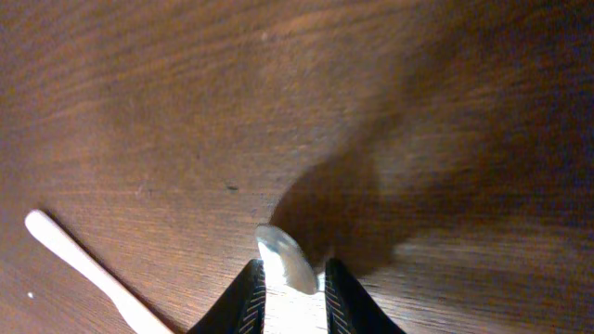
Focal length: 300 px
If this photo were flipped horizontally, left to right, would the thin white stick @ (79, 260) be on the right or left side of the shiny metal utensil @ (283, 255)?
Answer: Right.
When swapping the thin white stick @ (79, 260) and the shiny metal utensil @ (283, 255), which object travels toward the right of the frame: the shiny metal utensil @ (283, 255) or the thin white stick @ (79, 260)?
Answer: The thin white stick.
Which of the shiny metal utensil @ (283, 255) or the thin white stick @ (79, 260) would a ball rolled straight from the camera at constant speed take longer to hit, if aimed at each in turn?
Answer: The thin white stick.
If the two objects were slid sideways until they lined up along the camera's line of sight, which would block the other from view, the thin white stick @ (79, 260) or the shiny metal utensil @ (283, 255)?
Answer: The shiny metal utensil.
